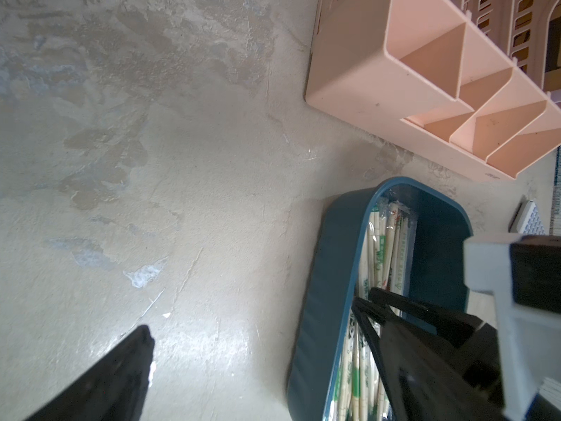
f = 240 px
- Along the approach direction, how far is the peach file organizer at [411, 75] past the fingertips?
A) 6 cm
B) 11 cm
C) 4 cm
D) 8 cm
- B
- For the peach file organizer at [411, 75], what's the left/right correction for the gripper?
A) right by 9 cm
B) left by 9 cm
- A
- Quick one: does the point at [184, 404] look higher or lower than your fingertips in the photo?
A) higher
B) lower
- B
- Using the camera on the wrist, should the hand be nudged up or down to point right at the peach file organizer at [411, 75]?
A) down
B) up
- B
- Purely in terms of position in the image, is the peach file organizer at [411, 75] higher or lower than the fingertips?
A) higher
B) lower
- A
